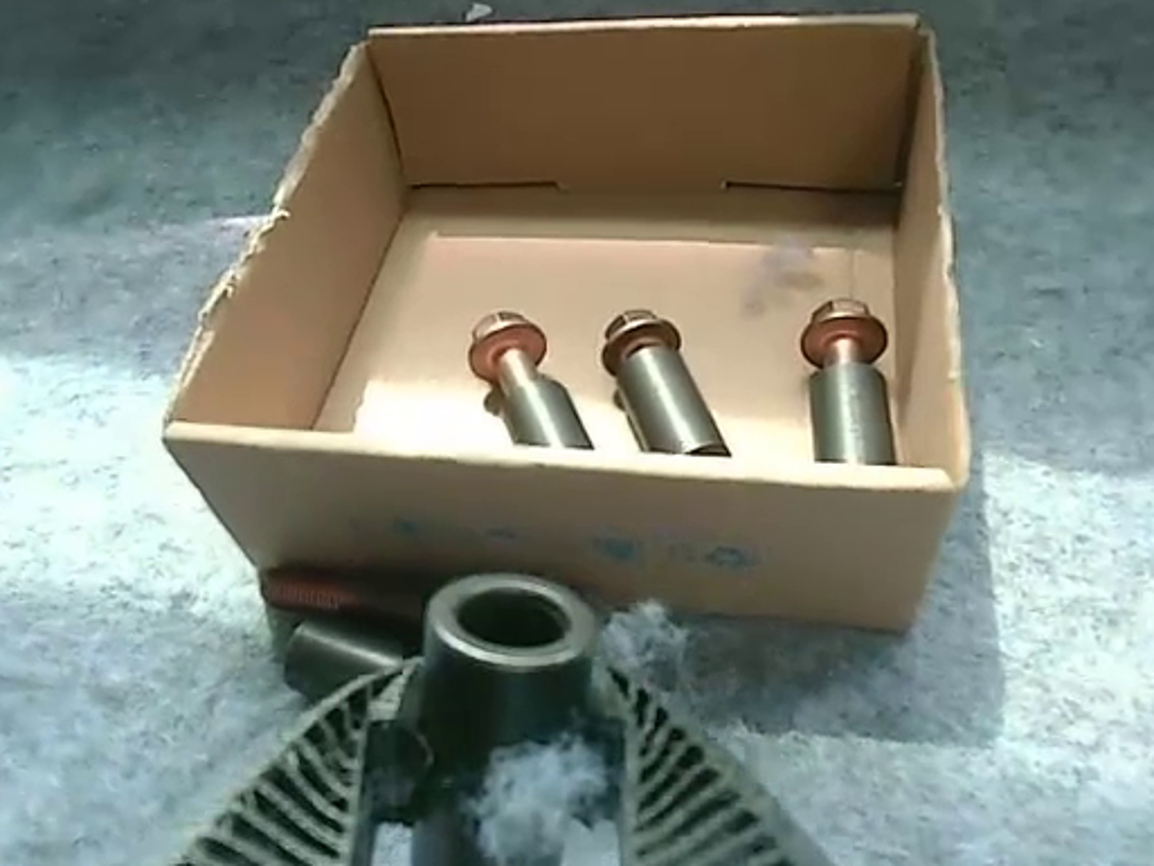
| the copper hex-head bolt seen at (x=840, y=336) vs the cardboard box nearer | the copper hex-head bolt |
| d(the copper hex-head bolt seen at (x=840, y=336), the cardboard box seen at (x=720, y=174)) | 3 inches |
